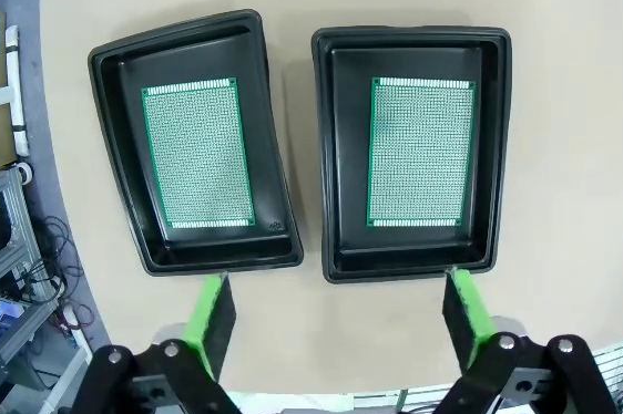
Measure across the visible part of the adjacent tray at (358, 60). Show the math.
Actual span ≈ 13.2 cm
Edges: (323, 155), (505, 147)
Apparent span = sqrt((505 - 323)^2 + (155 - 147)^2) = 182 px
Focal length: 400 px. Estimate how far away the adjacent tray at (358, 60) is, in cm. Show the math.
Distance = focal length * actual span / apparent span = 400 * 13.2 / 182 = 29.0 cm
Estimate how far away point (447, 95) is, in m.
0.29
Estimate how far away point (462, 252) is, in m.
0.32
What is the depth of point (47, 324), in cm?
143.3
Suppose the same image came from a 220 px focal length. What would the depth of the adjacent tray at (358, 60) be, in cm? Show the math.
Distance = focal length * actual span / apparent span = 220 * 13.2 / 182 = 16.0 cm
